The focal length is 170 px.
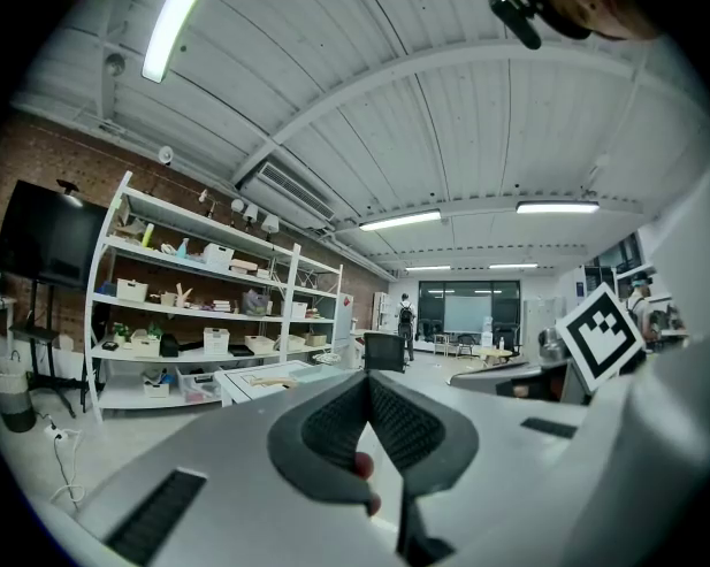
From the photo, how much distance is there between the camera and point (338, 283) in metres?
3.08

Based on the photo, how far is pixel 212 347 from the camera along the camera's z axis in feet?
4.58

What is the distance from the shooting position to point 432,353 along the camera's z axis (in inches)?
207.19

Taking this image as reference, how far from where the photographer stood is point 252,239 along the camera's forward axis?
179.1 cm

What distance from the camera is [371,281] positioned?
5557mm

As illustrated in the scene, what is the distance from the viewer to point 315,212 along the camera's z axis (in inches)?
101.85

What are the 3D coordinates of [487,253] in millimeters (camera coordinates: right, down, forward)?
(3174, -741, 3530)

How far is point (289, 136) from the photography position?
1.36 meters

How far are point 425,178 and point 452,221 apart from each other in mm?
1241

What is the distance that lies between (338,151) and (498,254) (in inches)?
159.44

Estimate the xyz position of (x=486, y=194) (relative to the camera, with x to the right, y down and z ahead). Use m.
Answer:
(1.875, -1.297, 1.980)

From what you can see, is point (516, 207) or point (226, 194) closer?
point (516, 207)

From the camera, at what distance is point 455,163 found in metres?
1.65

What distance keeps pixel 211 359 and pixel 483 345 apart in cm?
624.3

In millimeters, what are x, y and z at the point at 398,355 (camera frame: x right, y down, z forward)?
(509, 852, 1905)

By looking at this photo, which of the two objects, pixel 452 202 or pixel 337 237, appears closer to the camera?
pixel 452 202

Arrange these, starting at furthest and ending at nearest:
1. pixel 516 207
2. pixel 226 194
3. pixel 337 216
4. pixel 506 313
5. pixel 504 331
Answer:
pixel 506 313, pixel 504 331, pixel 337 216, pixel 226 194, pixel 516 207

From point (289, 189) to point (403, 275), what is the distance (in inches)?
194.23

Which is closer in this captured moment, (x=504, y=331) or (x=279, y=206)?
(x=279, y=206)

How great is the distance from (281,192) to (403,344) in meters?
2.53

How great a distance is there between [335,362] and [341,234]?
9.108 feet

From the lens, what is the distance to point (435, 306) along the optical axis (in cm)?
570.4

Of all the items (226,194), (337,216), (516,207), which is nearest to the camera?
(516,207)
